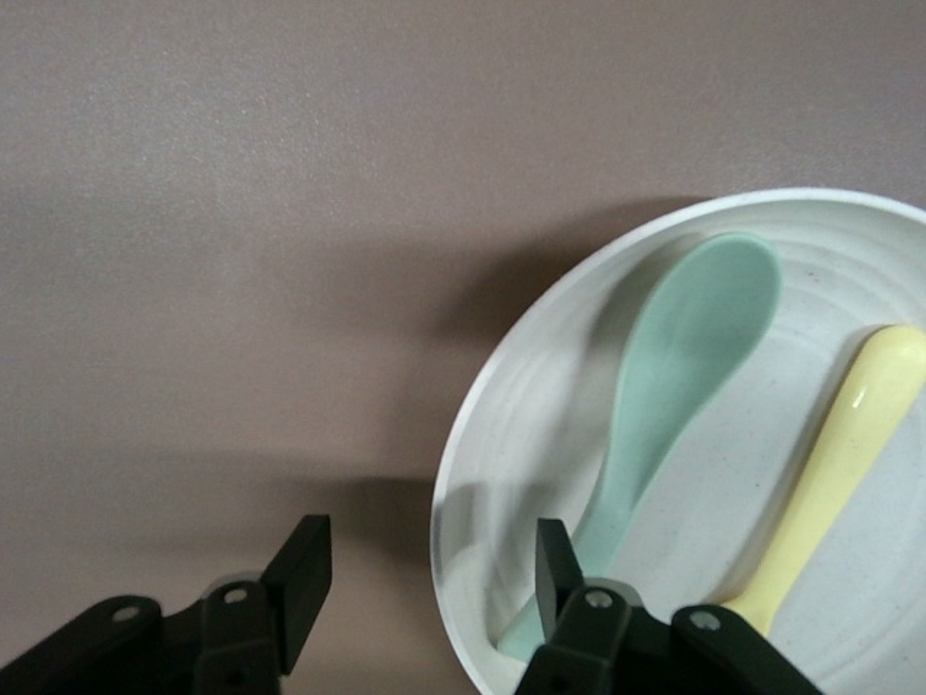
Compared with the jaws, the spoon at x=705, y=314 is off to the right.
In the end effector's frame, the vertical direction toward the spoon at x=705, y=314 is up.
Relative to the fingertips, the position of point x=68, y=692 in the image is lower.
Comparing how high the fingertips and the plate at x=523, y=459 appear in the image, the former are lower.
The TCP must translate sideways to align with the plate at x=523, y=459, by 2.8 cm to the right.
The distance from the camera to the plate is 18.2 cm.
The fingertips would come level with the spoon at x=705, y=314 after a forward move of 0.6 cm.
